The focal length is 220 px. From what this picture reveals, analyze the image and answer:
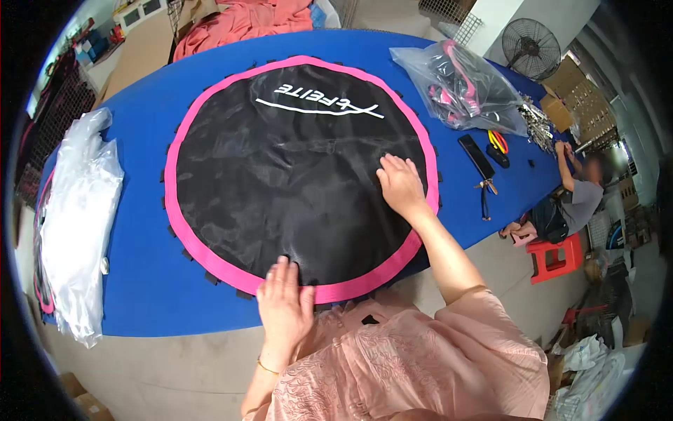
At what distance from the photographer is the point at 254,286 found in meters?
0.366

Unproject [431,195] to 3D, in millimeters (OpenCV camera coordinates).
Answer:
(213, -33, 498)

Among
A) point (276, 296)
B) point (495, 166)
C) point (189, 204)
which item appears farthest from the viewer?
point (495, 166)

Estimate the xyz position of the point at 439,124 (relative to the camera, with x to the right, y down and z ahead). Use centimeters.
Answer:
(31.6, -28.0, 63.1)

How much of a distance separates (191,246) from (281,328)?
9.99 inches

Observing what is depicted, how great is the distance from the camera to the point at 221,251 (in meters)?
0.383

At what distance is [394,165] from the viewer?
468 mm

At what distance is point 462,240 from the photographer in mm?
522

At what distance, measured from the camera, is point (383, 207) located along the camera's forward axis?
0.488 meters

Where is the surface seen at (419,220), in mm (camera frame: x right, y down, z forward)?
(149, 22, 414)

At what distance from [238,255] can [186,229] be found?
0.142 m

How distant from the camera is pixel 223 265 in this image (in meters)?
0.370

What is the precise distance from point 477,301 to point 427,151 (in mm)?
418

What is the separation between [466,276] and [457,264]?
33mm

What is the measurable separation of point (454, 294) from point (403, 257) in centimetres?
13.9

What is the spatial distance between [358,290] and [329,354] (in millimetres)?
175

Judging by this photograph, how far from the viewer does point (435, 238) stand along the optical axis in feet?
1.284

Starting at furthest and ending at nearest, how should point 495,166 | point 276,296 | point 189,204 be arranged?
point 495,166, point 189,204, point 276,296

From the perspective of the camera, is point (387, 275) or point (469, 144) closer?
point (387, 275)

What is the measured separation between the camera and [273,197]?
17.40 inches

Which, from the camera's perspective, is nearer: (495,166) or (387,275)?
(387,275)

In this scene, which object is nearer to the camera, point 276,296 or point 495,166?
point 276,296

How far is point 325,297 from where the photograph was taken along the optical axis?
1.291 ft
